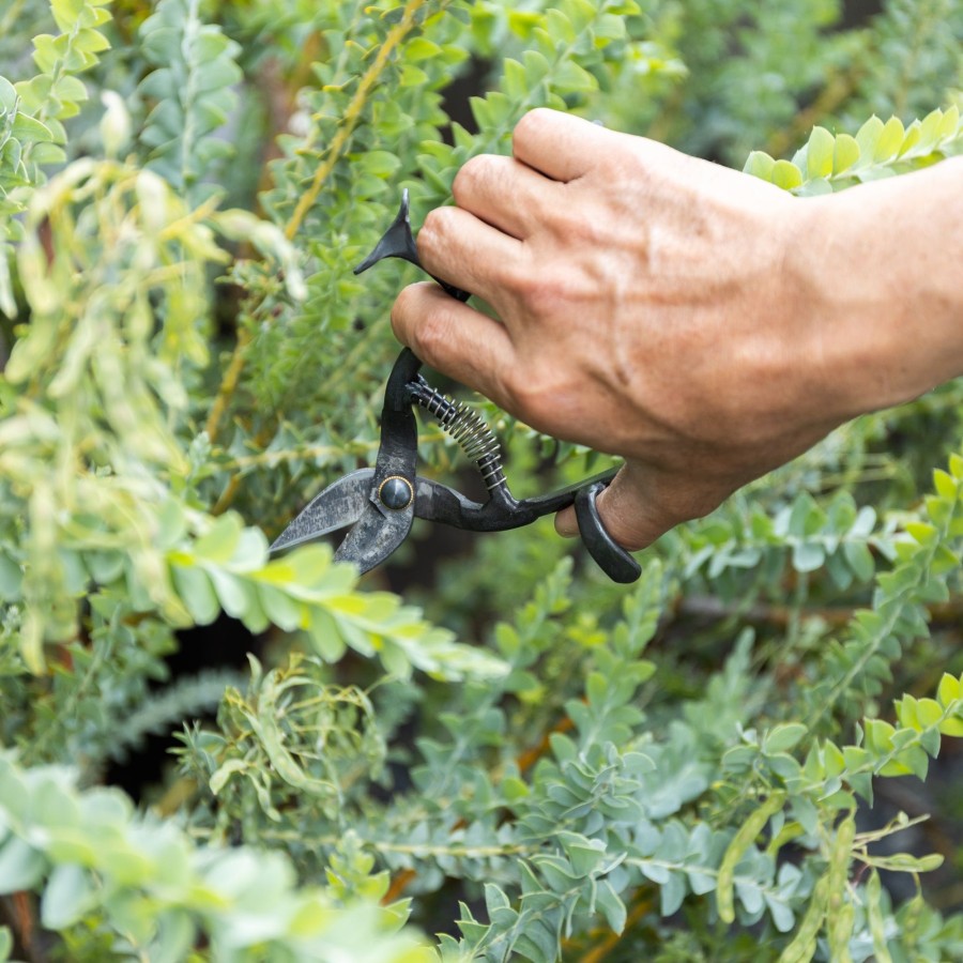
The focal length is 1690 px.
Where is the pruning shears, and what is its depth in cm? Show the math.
Pixel: (428, 499)
Edge pixels: (354, 271), (633, 579)
Size in pixels = sqrt((633 - 354)^2 + (579 - 271)^2) = 416 px
Physical size ≈ 12.9 cm
Distance from the camera = focal length * physical size / size in pixels = 1690 * 12.9 / 416 = 52.4 cm
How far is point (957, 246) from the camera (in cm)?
45.4
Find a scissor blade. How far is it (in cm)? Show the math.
Pixel: (329, 510)
Edge pixels: (271, 551), (373, 475)
Size in pixels = sqrt((373 - 271)^2 + (551 - 475)^2) = 127 px
Physical size ≈ 3.9 cm
Distance from the camera = focal length * physical size / size in pixels = 1690 * 3.9 / 127 = 51.9 cm
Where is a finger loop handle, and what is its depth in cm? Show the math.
Pixel: (602, 538)
Edge pixels: (579, 491), (626, 583)
Size in pixels = sqrt((626 - 579)^2 + (583 - 491)^2) = 103 px
Physical size ≈ 3.2 cm
Distance from the camera = focal length * physical size / size in pixels = 1690 * 3.2 / 103 = 52.5 cm
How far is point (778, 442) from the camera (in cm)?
48.6
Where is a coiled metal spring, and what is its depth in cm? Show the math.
Pixel: (463, 430)
Edge pixels: (417, 378), (504, 484)
Size in pixels = sqrt((504 - 417)^2 + (484 - 378)^2) = 137 px
Physical size ≈ 4.2 cm
Distance from the camera = focal length * physical size / size in pixels = 1690 * 4.2 / 137 = 51.8 cm
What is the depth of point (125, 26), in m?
0.670
